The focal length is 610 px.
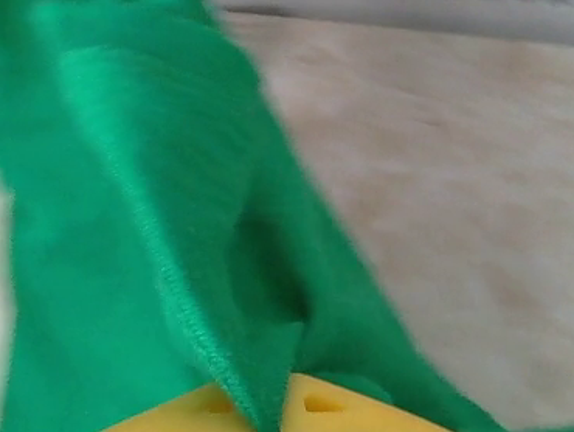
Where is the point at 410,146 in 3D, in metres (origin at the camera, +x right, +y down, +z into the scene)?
(0.105, -0.060, 0.526)

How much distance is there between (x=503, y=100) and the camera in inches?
20.69

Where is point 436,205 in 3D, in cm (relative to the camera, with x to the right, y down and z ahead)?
(11.7, -0.9, 48.7)

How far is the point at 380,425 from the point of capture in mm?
75

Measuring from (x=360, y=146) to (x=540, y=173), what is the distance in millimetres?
148

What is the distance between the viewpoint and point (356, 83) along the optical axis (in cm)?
58.4

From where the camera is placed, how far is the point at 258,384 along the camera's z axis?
84mm

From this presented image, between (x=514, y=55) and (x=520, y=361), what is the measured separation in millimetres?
283

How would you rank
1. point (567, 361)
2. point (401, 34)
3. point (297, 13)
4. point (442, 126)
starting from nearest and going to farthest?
point (567, 361) < point (442, 126) < point (401, 34) < point (297, 13)

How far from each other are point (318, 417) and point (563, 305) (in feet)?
1.273

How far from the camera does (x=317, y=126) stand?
56.6 centimetres

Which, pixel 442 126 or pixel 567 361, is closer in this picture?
pixel 567 361

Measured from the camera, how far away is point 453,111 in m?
0.534

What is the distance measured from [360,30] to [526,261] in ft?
0.994

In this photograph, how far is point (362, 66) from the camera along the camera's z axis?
0.595 meters

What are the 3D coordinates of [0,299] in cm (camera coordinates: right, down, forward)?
(-26.5, 7.7, 55.7)

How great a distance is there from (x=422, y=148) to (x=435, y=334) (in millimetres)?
166

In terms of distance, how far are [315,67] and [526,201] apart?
0.821ft

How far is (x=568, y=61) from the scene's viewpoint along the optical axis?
0.529 meters

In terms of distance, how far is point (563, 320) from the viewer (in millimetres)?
413

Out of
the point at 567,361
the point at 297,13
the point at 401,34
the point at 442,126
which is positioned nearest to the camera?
the point at 567,361

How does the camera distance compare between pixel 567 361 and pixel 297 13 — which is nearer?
pixel 567 361
